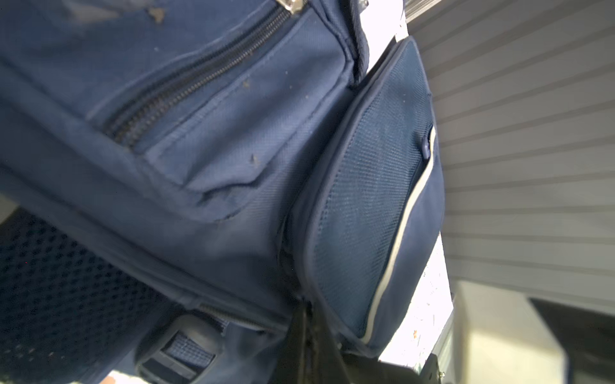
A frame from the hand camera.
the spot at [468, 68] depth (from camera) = 50.3 centimetres.
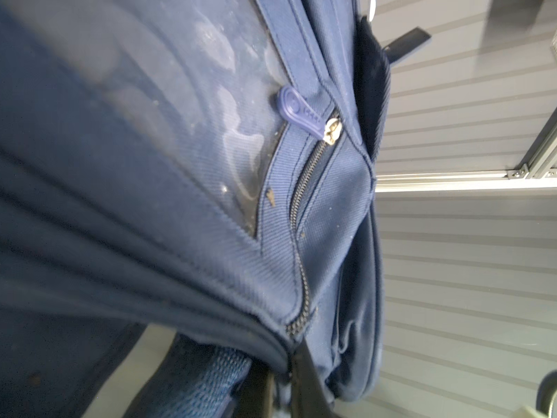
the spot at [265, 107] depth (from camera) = 9.3 centimetres.
